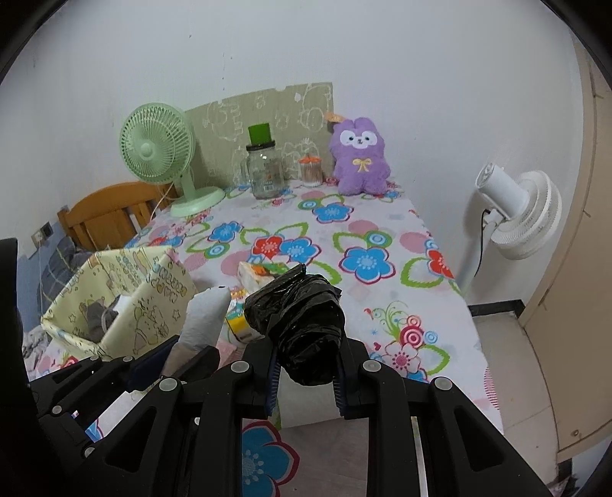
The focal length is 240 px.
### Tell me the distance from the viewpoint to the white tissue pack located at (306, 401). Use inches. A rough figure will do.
7 in

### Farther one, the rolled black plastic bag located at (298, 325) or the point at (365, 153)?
the point at (365, 153)

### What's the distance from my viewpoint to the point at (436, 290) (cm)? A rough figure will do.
27 cm

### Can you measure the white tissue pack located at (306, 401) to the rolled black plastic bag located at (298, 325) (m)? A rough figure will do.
0.14 m

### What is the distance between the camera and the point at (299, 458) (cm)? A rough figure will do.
14 cm

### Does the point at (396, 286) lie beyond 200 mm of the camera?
yep

